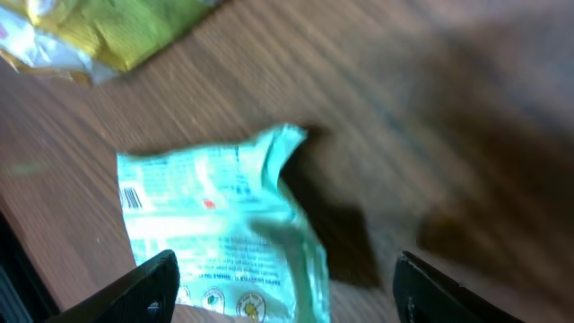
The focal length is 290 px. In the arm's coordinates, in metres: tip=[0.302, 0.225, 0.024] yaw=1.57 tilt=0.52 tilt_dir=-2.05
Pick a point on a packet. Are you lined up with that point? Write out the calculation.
Packet: pixel (210, 207)
Going straight down, the gripper lands at: (296, 253)
Offset right in the image ≈ -0.038 m
Offset up in the image ≈ 0.010 m
Image right, in the arm's axes = (cos(yaw), sin(yaw)) = (cos(1.57), sin(1.57)) = (0.001, 1.000)
Image up, in the arm's axes = (-sin(yaw), cos(yaw)) = (-1.000, 0.001)
Move = offset right · image right + offset up · image up = -0.038 · (0.001, 1.000) + 0.010 · (-1.000, 0.001) = (-0.010, -0.038) m
Target = tip + move = (0.302, 0.225) + (-0.010, -0.038) = (0.292, 0.187) m
Distance to move = √((-0.010)² + (-0.038)²) = 0.039 m
Lined up (within 0.02 m)? 0.039 ≥ 0.02, so no
